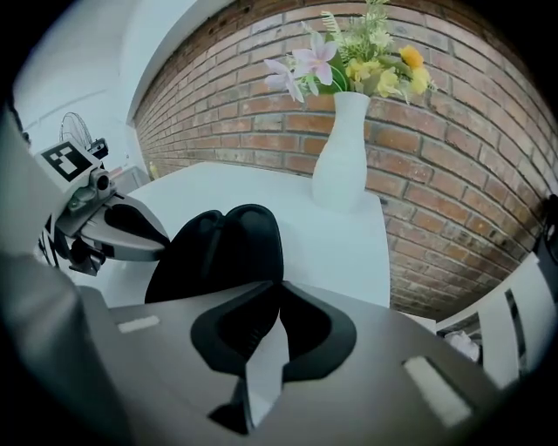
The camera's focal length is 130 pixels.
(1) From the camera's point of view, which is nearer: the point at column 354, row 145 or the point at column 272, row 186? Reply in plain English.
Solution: The point at column 354, row 145, by the look of it.
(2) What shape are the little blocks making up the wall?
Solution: Rectangular
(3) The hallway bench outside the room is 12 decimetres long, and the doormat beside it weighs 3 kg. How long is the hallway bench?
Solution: 12 decimetres
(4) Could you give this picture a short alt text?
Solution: A robot gripper reaches over a white table with a black object and a vase of flowers near a brick wall.
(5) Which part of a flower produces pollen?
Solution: The anther, part of the stamen
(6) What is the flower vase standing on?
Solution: A white table
